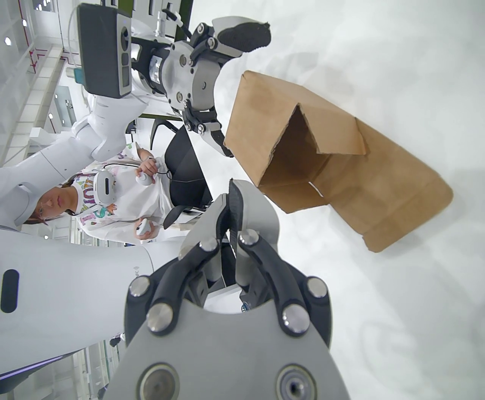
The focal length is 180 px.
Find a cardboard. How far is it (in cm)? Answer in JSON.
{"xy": [304, 150], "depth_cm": 21.3}
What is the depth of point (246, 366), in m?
0.045
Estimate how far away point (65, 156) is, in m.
0.403
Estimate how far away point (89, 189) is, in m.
0.755
